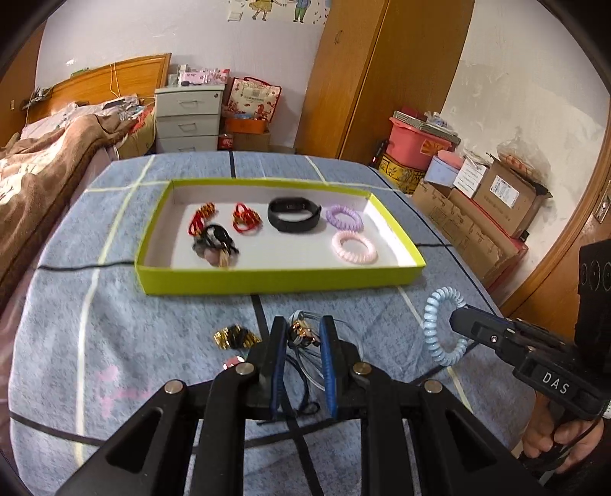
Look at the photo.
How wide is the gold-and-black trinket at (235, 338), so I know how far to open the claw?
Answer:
0.7 inches
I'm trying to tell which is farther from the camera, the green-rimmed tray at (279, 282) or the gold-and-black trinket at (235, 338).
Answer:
the green-rimmed tray
